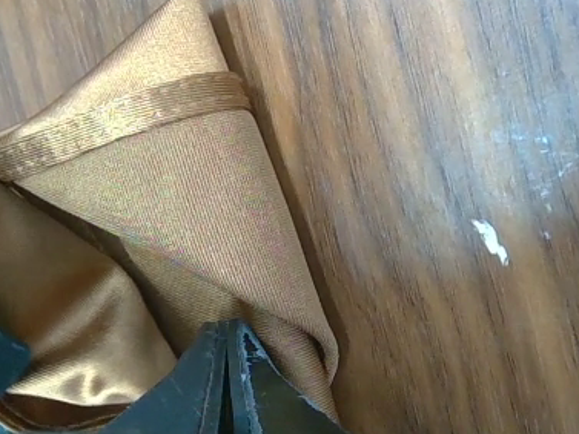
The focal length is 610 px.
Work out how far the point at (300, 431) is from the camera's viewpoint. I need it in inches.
3.1 in
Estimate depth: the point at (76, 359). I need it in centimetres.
13.7 cm
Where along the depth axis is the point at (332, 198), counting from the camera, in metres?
0.130 m
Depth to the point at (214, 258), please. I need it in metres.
0.131 m
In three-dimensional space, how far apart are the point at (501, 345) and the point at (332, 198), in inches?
1.7 in
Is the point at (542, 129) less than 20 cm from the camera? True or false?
true
